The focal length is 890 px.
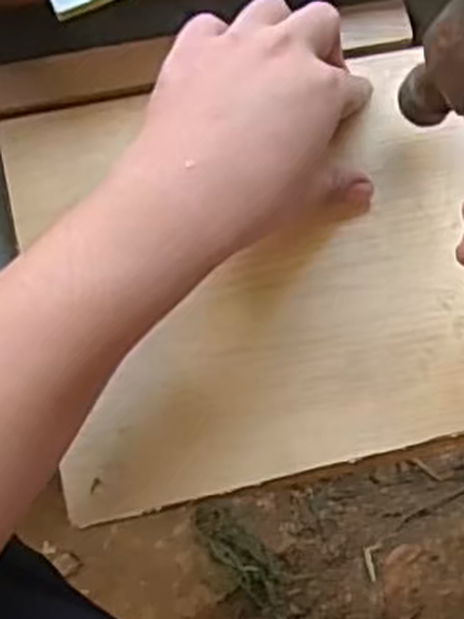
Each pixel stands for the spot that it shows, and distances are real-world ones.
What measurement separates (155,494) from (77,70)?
243 millimetres

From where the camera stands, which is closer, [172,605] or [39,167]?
[39,167]

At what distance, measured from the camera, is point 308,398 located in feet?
1.56

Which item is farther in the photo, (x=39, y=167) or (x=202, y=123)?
(x=39, y=167)

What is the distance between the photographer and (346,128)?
20.02 inches

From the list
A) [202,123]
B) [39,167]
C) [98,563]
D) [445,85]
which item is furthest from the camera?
[98,563]

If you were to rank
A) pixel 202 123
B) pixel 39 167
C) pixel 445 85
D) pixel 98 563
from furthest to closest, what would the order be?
pixel 98 563
pixel 39 167
pixel 445 85
pixel 202 123

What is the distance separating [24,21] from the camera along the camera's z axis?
0.52 meters

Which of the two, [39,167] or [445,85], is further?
[39,167]

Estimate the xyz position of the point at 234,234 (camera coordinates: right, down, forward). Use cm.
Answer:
(0.1, -3.2, 40.4)

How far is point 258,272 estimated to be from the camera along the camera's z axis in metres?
0.49

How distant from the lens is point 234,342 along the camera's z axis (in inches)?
19.02

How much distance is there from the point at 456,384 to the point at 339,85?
0.17 m

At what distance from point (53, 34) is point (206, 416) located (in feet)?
0.77

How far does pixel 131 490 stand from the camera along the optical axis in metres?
0.47

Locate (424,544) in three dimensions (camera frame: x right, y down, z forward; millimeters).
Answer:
(232, 284, 1050)

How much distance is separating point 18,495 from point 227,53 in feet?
0.73

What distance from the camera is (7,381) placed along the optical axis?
13.95 inches

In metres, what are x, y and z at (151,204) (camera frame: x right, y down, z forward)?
(-0.034, -0.043, 0.384)

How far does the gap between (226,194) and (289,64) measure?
0.241 ft

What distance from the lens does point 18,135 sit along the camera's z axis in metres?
0.51

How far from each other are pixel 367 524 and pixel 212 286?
25.54 inches

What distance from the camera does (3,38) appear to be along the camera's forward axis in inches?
20.38
